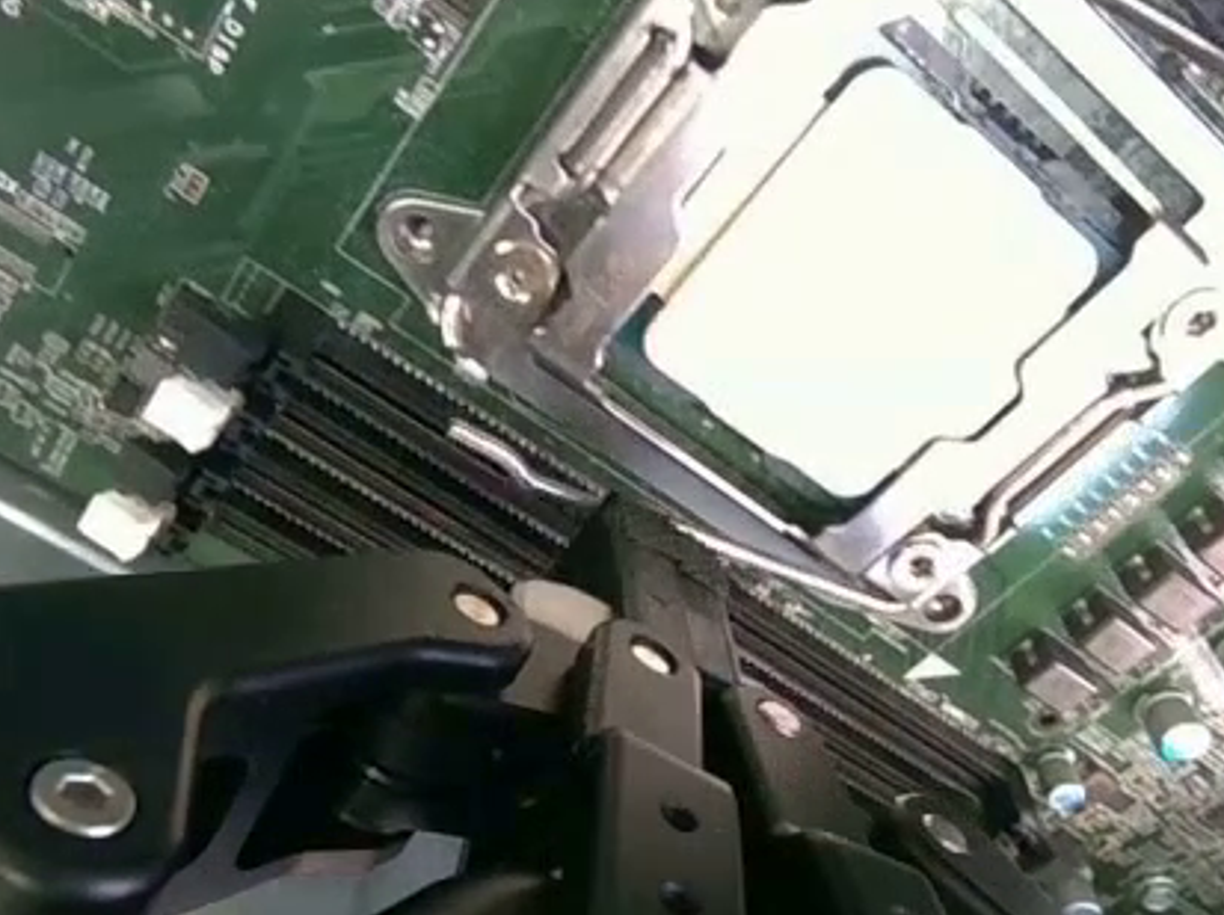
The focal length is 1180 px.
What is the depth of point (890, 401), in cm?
15.2
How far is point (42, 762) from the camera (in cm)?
7.4
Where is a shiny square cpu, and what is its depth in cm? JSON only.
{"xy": [899, 285], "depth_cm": 14.1}
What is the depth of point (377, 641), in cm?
10.3
